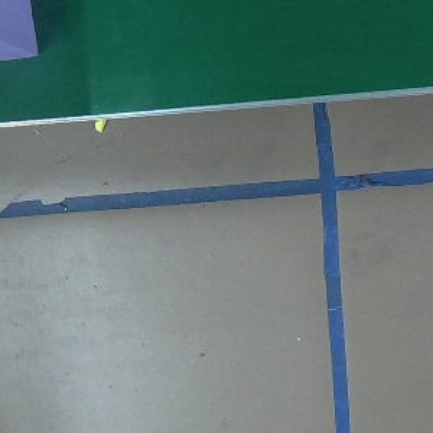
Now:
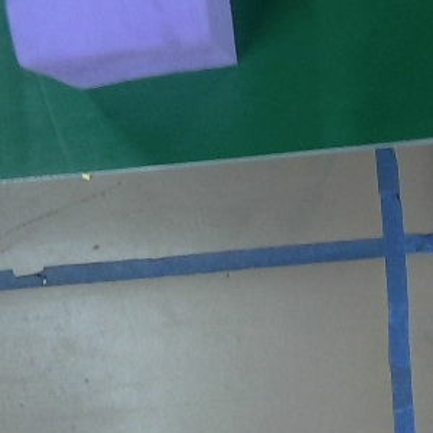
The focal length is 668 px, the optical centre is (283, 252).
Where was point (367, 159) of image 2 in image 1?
[307, 120]
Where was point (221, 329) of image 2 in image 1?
[198, 247]
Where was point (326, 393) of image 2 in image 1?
[277, 296]
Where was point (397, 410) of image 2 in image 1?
[330, 309]
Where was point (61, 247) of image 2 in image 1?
[78, 183]
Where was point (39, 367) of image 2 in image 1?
[59, 275]
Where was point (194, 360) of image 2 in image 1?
[177, 270]
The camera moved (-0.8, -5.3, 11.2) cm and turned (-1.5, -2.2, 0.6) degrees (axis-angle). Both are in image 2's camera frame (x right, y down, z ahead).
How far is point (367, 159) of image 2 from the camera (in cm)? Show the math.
Same point in image 1: (307, 120)
Lens distortion: small
Without the rotation = (307, 120) rotated by (1.5, 2.2, -0.6) degrees = (331, 101)
Parallax in y = 101 - 159 = -58 px
Pixels from centre = 101 - 252 = -151 px
Depth = (focal length · move down - pixels from centre · move ahead) / parallax = (668 · (-5.3) - (-151) · 11.2) / (-58) = (-3540.4 - (-1691.2)) / (-58) = -1849.2 / (-58) = 31.9 cm
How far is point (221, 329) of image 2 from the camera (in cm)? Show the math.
Same point in image 1: (198, 247)
Lens distortion: small
Without the rotation = (198, 247) rotated by (1.5, 2.2, -0.6) degrees = (224, 230)
Parallax in y = 230 - 329 = -99 px
Pixels from centre = 230 - 252 = -22 px
Depth = (focal length · move down - pixels from centre · move ahead) / parallax = (668 · (-5.3) - (-22) · 11.2) / (-99) = (-3540.4 - (-246.4)) / (-99) = -3294 / (-99) = 33.3 cm
